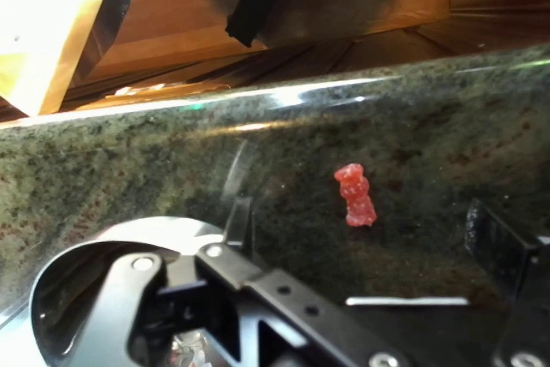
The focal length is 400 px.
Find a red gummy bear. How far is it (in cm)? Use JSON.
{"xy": [356, 195], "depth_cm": 17.9}
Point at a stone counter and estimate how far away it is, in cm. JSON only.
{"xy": [68, 192], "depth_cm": 22.4}
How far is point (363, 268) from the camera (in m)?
0.20
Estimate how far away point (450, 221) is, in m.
0.18
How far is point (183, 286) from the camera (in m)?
0.11
